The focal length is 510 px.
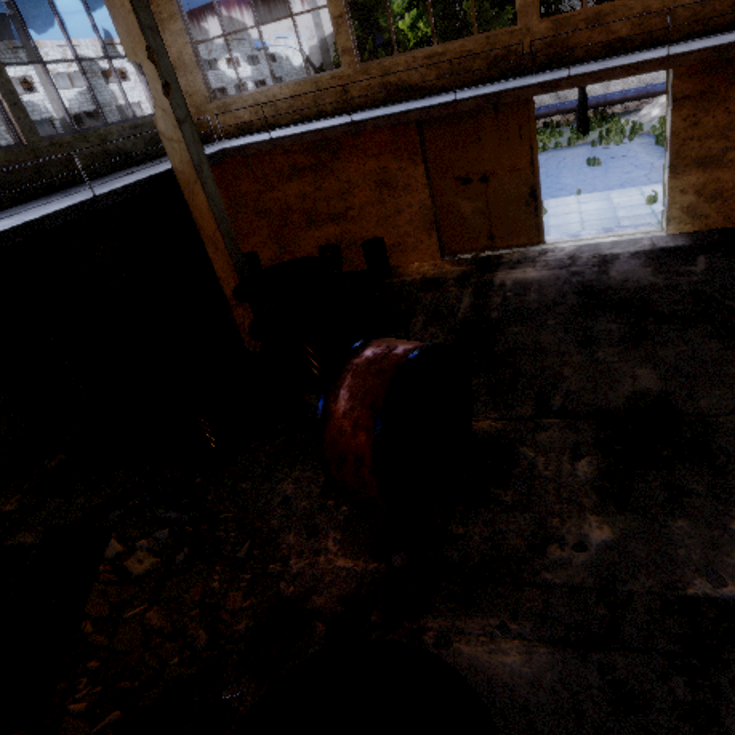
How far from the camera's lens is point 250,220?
1487cm

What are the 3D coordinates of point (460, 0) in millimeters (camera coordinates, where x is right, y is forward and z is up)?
(4325, 22760, 16983)

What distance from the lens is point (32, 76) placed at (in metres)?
34.4

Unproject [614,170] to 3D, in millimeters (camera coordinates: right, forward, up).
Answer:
(9573, 18865, 7647)

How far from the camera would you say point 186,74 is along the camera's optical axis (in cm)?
1310

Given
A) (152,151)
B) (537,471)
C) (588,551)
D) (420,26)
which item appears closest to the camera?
(588,551)

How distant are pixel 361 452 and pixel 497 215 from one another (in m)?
9.58

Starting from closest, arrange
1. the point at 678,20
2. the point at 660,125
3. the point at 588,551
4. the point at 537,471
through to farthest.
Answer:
the point at 588,551 → the point at 537,471 → the point at 678,20 → the point at 660,125

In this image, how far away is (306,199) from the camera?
14.0 metres

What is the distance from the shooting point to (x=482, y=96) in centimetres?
915

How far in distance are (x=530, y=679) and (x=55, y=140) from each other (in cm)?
1202

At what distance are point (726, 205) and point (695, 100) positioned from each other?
250cm

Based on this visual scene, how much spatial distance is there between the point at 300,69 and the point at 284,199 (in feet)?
214

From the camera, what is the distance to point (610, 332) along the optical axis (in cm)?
877

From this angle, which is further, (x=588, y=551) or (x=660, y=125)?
(x=660, y=125)

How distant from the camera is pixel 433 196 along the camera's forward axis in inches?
519

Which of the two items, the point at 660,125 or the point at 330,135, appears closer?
the point at 330,135

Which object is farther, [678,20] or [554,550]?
[678,20]

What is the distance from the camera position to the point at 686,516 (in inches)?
212

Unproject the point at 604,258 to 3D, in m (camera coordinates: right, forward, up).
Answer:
(5.52, 11.40, 2.54)

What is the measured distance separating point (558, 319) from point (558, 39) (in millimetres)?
6064

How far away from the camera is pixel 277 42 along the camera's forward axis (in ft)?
208

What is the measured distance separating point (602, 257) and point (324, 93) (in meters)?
7.77
